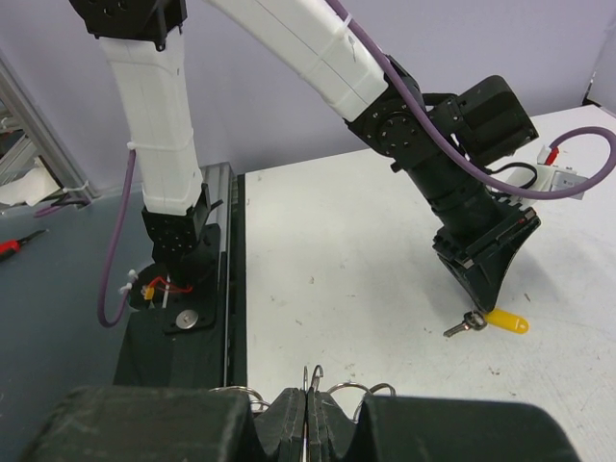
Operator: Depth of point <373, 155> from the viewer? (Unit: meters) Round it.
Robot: 0.71m.
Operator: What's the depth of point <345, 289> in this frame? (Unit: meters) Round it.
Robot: 0.49m.
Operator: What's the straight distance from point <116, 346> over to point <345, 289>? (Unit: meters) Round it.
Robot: 0.30m.
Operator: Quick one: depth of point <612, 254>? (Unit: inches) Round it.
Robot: 19in.
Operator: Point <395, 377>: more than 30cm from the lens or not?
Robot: Yep.
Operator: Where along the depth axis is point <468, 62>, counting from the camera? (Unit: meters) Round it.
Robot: 0.68m.
